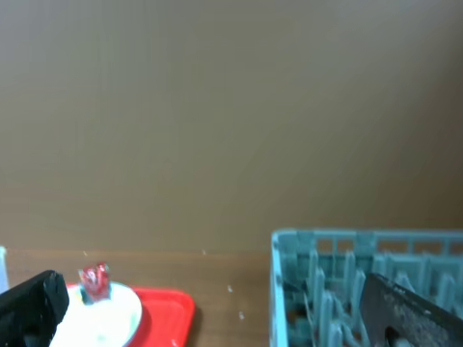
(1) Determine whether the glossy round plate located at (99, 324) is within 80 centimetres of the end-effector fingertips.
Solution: Yes
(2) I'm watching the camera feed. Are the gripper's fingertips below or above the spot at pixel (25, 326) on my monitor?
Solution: Above
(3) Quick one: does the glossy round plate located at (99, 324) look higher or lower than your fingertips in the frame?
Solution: Lower
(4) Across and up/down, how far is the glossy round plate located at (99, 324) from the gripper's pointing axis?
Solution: Left: 16.6 centimetres / down: 32.4 centimetres
